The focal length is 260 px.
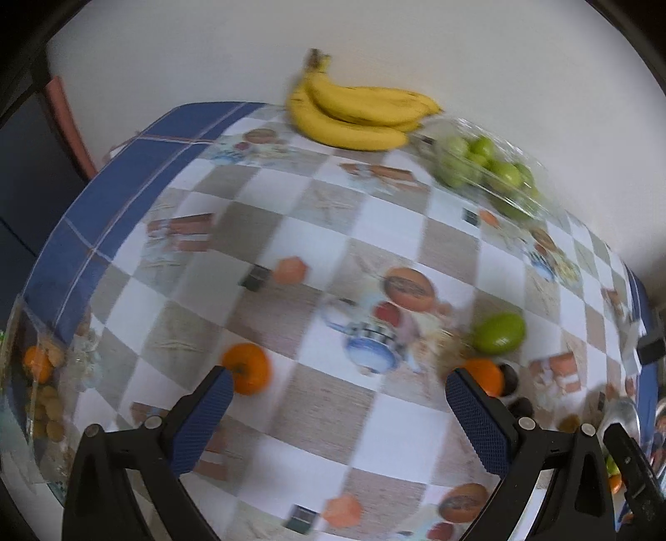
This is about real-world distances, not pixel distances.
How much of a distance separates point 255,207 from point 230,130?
0.195 metres

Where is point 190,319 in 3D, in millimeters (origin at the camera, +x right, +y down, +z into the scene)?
(-125, 23, 193)

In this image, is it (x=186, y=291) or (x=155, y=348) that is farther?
(x=186, y=291)

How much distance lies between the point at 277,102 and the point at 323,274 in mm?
374

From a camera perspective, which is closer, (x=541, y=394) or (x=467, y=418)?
(x=467, y=418)

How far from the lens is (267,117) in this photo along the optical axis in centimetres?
33.5

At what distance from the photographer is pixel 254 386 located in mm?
154

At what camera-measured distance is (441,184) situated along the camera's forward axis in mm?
287

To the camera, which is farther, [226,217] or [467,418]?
[226,217]

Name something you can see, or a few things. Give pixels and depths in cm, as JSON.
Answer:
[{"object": "checkered tablecloth", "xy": [291, 233], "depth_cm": 23.3}]

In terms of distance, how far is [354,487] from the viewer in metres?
0.147

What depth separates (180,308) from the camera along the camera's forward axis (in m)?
0.196

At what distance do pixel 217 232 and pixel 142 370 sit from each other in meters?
0.152

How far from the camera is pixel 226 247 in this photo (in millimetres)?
223

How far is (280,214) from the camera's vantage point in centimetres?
24.2

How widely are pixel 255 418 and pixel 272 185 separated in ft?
0.761

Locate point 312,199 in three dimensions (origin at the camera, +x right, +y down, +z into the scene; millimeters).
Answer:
(-26, -97, 253)

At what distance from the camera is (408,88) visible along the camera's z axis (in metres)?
0.282
